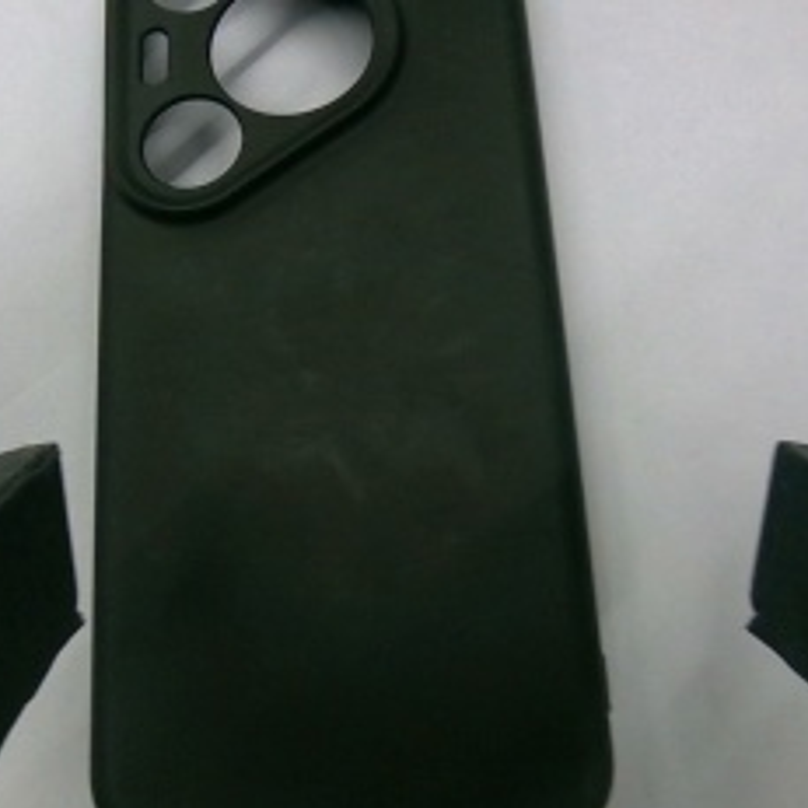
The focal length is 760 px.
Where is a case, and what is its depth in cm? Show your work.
Position in the image: (348, 459)
Edge pixels: (99, 419), (571, 419)
Size in pixels = 571 − 99 = 472 px
True size ≈ 8.0 cm
Distance from the camera = focal length × true size ÷ size in pixels = 760 × 8.0 ÷ 472 = 12.9 cm
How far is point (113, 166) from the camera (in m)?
0.14
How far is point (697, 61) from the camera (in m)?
0.14
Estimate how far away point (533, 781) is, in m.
0.11
